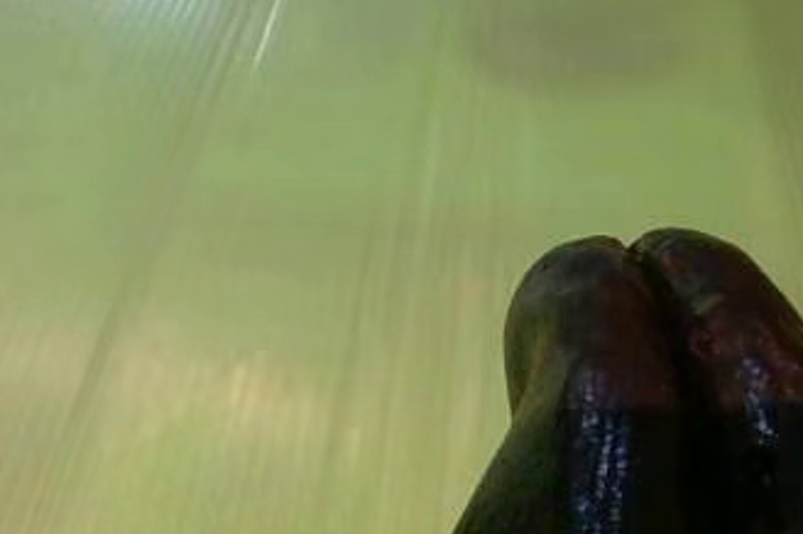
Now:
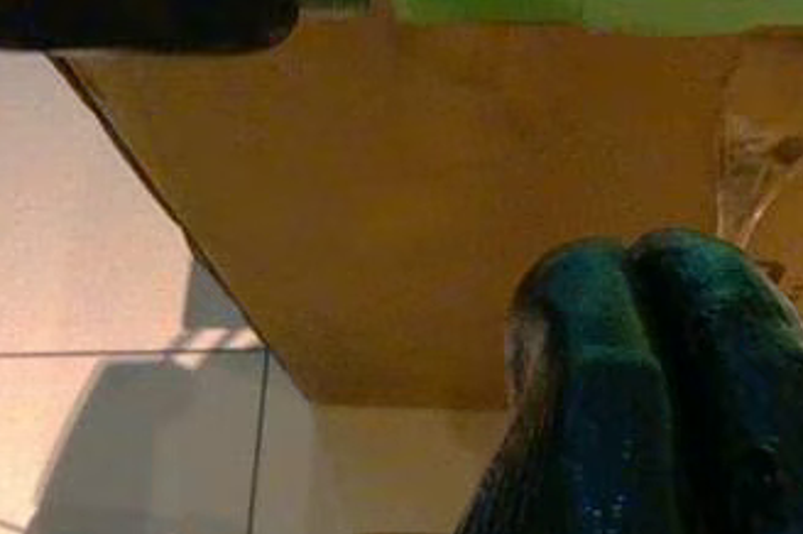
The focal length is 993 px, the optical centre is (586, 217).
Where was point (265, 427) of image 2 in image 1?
out of view
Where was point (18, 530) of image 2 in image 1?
out of view
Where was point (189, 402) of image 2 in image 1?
out of view
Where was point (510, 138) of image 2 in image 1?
out of view
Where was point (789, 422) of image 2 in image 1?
on the gripper
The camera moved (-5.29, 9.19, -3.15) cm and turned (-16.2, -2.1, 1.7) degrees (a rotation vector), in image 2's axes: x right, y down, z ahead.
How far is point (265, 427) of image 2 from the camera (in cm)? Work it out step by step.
Match in image 1: out of view, so can't triangulate
Depth by eye ≈ 72.0 cm
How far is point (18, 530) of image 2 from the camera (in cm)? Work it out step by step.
Match in image 1: out of view, so can't triangulate
Depth by eye ≈ 67.5 cm
